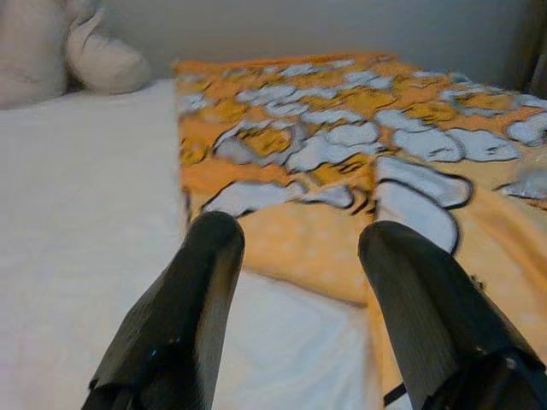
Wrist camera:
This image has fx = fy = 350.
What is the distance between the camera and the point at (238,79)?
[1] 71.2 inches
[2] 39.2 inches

2

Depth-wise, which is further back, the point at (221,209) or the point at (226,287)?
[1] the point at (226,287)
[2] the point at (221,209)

2

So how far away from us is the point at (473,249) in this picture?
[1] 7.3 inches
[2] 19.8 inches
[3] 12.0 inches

3

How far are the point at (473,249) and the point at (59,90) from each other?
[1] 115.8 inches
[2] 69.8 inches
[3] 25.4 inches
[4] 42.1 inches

4

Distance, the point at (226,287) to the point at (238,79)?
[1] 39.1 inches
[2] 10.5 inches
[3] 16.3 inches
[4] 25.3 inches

1

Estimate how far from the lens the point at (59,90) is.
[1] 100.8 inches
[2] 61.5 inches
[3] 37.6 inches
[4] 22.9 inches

3

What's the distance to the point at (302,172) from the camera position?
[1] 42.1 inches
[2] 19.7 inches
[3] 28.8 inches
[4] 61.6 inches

2

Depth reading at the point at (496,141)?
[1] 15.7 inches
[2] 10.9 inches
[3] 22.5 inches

3

